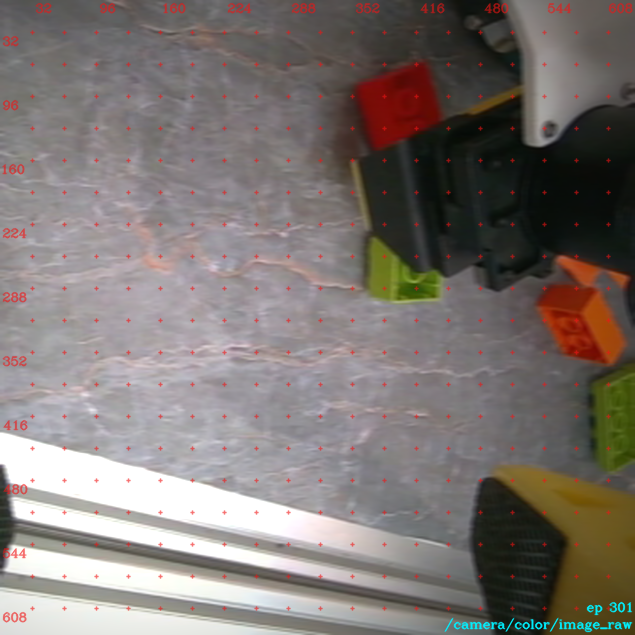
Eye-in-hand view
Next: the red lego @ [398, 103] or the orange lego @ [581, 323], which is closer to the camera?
red lego
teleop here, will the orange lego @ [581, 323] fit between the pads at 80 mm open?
yep
